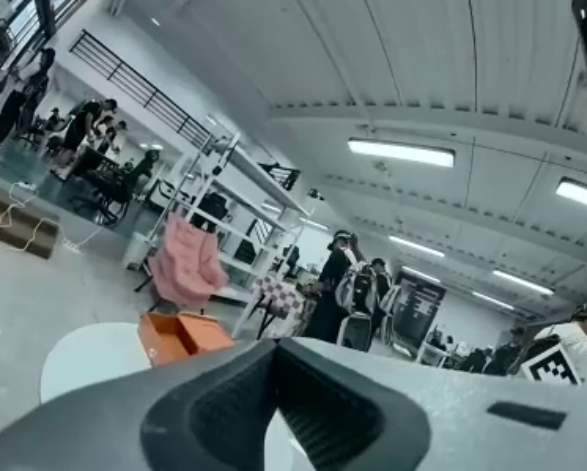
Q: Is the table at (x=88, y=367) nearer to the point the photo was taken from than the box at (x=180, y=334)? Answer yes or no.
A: Yes.
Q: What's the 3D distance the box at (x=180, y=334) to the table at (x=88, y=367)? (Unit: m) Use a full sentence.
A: The straight-line distance between the box at (x=180, y=334) and the table at (x=88, y=367) is 0.278 m.
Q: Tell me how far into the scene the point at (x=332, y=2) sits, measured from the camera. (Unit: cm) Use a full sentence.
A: Seen from the camera, the point at (x=332, y=2) lies at a depth of 144.5 cm.
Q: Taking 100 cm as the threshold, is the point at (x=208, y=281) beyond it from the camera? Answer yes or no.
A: Yes.
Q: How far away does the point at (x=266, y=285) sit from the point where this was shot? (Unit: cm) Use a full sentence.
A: The range from the camera to the point at (x=266, y=285) is 236.8 cm.
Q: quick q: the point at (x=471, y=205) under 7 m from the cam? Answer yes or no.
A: Yes.
